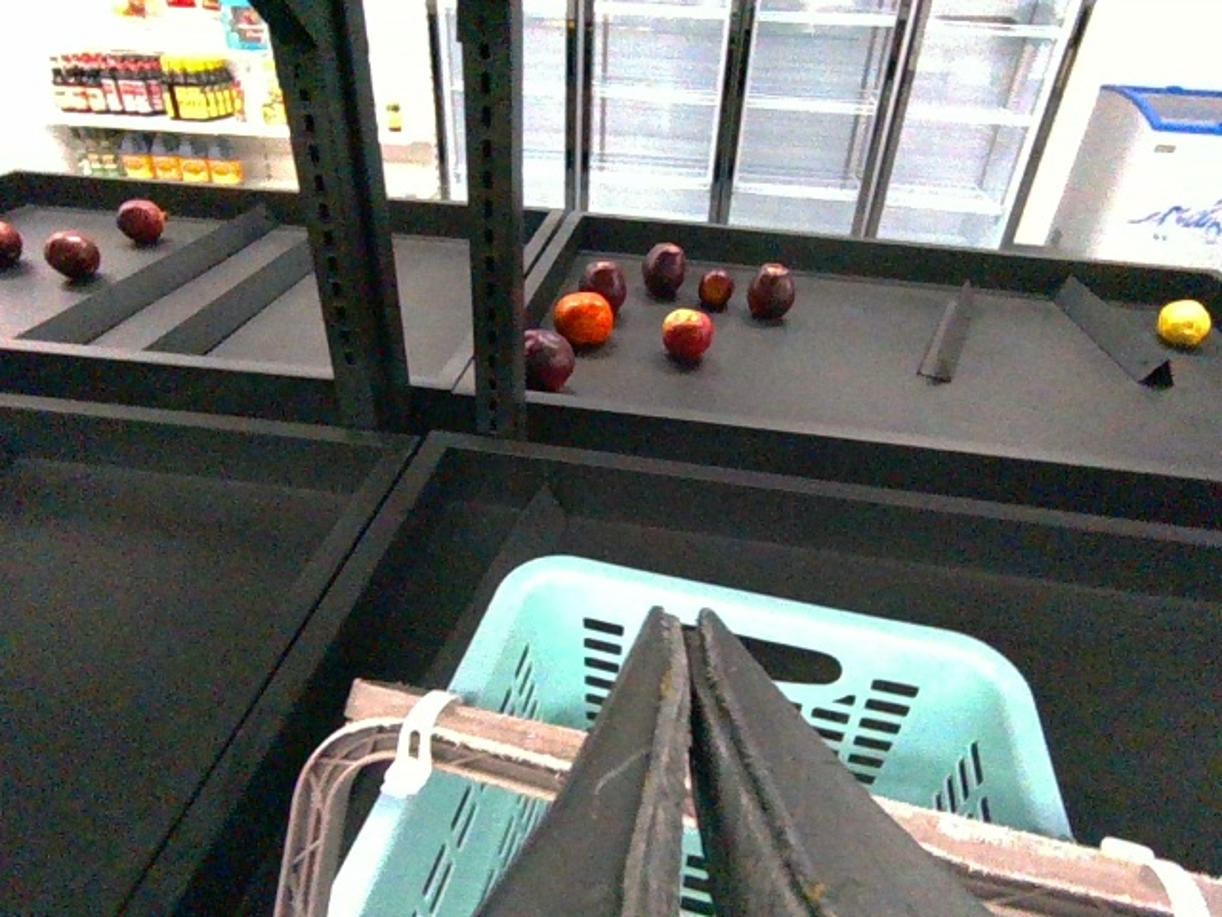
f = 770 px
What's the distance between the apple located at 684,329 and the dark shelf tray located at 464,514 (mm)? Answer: 483mm
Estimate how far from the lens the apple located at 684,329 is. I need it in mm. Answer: 1114mm
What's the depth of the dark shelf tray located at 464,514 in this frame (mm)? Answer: 793mm
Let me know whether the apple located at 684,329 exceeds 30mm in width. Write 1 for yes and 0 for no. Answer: 1
